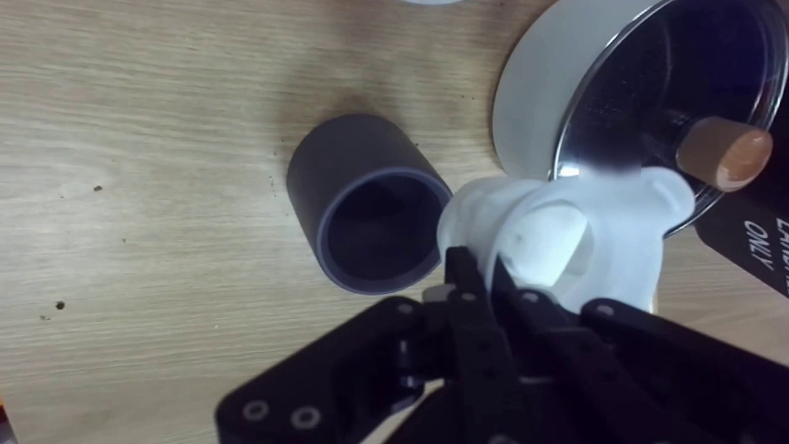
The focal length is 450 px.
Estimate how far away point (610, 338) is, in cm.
11.5
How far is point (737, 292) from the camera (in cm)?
59.3
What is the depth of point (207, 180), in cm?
28.9
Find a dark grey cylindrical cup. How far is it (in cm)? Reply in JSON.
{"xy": [341, 193], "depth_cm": 22.8}
